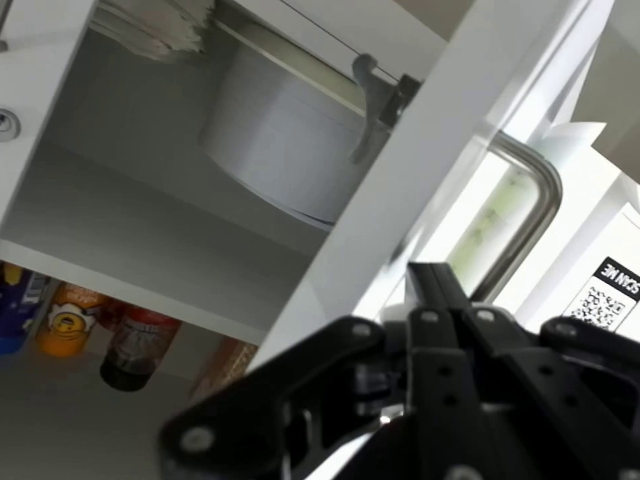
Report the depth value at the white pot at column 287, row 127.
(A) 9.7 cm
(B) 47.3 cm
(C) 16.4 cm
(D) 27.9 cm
(B)
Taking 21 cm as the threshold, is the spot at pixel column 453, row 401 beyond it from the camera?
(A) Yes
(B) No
(B)
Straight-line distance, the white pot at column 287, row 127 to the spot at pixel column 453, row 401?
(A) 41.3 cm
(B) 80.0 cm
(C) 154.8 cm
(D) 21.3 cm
(A)
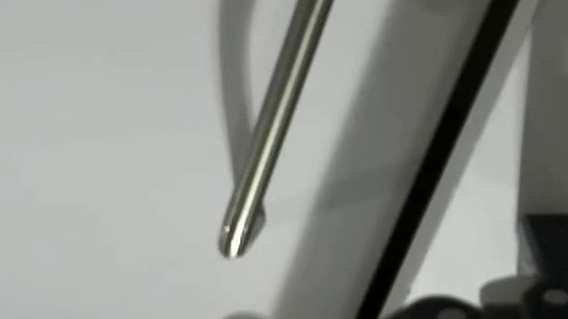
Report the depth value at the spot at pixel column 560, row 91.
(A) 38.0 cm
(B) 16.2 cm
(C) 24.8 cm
(B)
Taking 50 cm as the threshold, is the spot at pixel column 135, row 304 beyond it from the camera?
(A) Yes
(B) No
(B)
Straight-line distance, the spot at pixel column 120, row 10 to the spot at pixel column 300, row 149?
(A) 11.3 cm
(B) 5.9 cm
(B)
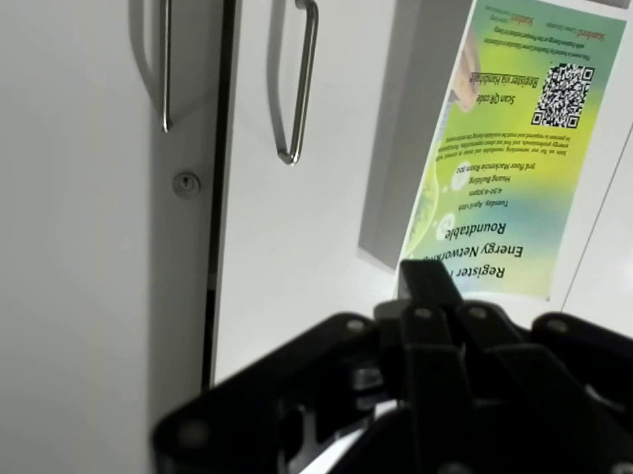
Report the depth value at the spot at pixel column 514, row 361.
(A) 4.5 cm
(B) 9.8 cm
(B)
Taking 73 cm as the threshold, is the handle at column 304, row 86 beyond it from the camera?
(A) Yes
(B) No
(B)
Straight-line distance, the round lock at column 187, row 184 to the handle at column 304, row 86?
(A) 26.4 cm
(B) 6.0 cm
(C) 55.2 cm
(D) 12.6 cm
(D)
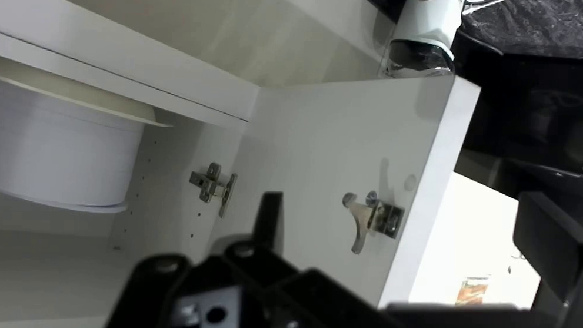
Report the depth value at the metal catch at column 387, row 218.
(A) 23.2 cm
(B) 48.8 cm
(A)
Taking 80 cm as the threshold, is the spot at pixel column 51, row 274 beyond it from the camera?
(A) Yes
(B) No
(B)
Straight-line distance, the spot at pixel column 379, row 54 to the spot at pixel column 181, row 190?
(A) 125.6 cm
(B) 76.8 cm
(B)
